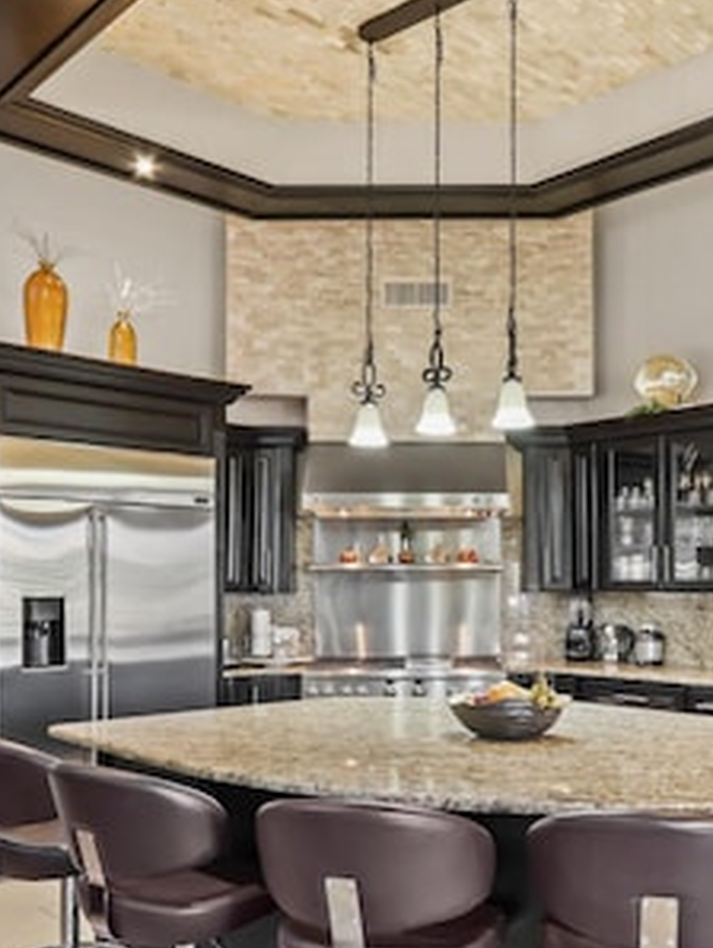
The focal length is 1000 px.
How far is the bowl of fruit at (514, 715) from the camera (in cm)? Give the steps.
Edge pixels: (449, 705), (565, 705)
Real size ≈ 35.7 cm
Size in the image = 565 - 449 = 116 px
Depth = focal length × real size / size in the image = 1000 × 35.7 / 116 = 307.8 cm
